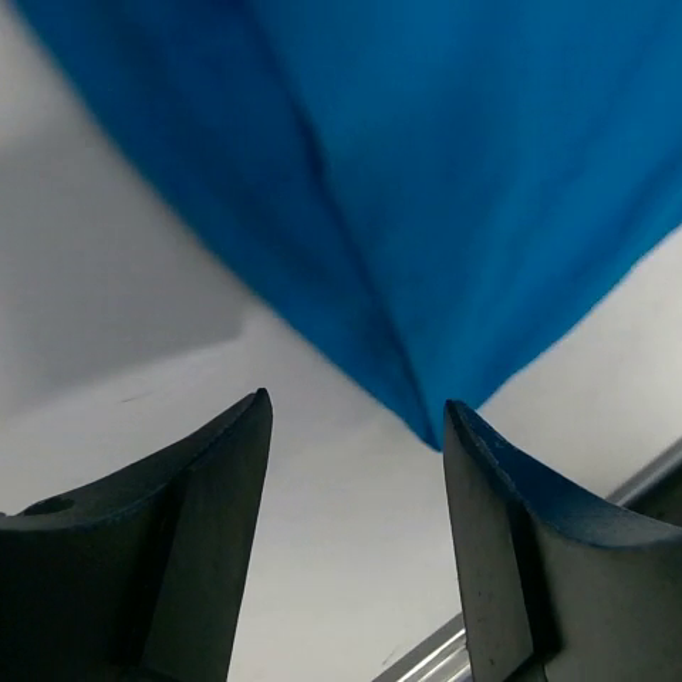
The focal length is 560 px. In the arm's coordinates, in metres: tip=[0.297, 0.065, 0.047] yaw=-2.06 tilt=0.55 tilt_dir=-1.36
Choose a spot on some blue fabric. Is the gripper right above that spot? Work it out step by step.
Blue fabric: at (432, 176)
Going straight down, the gripper lands at: (307, 339)
Error right in the picture ≈ 0.043 m
Error up in the picture ≈ 0.049 m
Picture right, in the arm's axes = (cos(yaw), sin(yaw)) = (cos(-2.06), sin(-2.06)) = (-0.470, -0.883)
Picture up, in the arm's axes = (-sin(yaw), cos(yaw)) = (0.883, -0.470)
Move = error right × picture right + error up × picture up = 0.043 × (-0.470, -0.883) + 0.049 × (0.883, -0.470) = (0.023, -0.061) m
Target = tip + move = (0.297, 0.065) + (0.023, -0.061) = (0.320, 0.004) m
Distance to move = √(0.023² + (-0.061)²) = 0.065 m
Lined up (within 0.02 m)? 0.065 ≥ 0.02, so no
